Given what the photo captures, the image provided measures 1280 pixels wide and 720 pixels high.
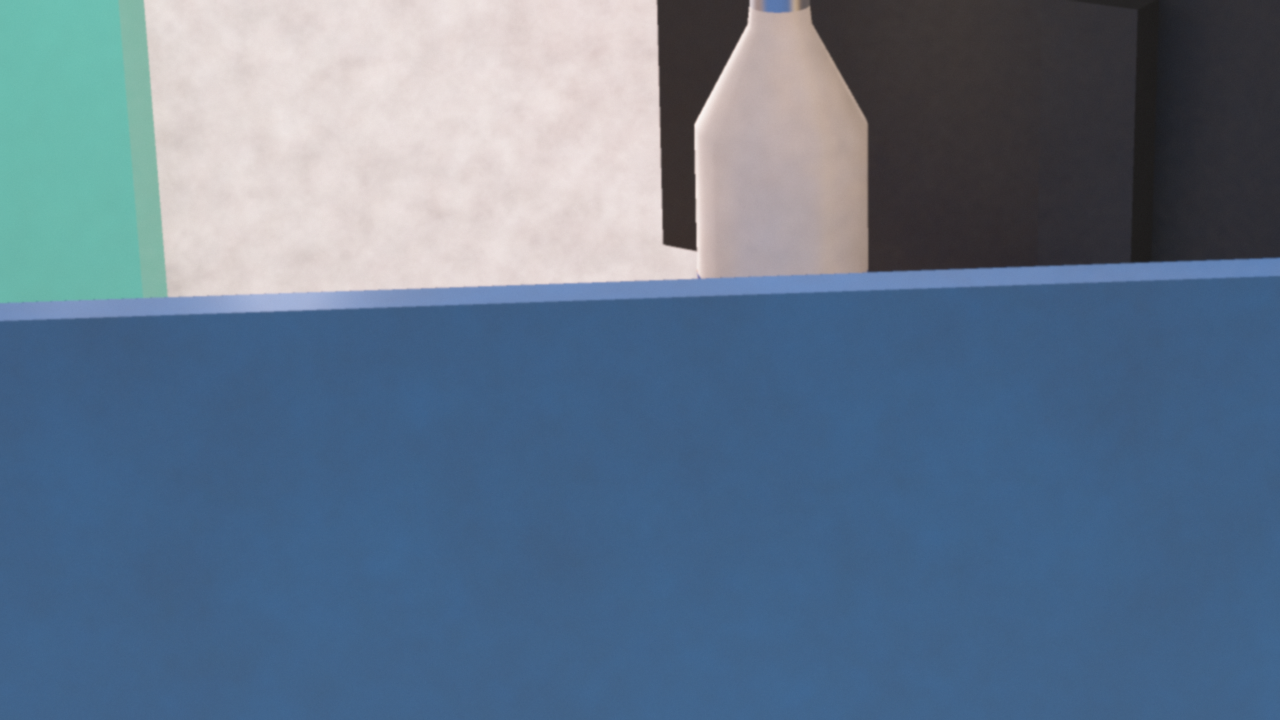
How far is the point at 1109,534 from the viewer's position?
49.47 inches

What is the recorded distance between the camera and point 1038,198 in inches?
70.62

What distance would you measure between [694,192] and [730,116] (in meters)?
0.272

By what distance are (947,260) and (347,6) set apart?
8.249 ft

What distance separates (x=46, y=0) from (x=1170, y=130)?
80.93 inches

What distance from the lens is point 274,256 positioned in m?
4.361

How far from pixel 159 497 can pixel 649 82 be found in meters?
3.154

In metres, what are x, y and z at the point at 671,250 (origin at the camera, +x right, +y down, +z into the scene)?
(0.042, -0.147, 4.445)

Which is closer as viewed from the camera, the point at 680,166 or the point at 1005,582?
the point at 1005,582

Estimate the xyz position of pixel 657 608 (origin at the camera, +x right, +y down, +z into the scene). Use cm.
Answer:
(0.7, 9.5, 126.1)

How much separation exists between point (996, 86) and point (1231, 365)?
0.574 meters

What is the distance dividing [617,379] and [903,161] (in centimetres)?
63.9

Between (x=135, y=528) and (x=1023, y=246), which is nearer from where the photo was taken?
(x=135, y=528)

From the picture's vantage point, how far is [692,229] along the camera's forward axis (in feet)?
6.346

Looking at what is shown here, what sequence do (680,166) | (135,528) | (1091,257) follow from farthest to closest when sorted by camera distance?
(680,166), (1091,257), (135,528)

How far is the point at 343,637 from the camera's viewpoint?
1.261 meters

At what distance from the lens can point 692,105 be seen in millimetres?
1907

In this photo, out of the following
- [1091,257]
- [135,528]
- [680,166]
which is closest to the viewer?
[135,528]

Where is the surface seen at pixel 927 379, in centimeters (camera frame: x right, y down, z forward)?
(10.7, 0.7, 123.2)

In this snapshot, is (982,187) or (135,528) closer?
(135,528)

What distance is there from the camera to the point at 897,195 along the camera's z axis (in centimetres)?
184.5

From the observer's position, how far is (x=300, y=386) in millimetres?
1225

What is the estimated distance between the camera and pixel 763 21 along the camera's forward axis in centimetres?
165.1
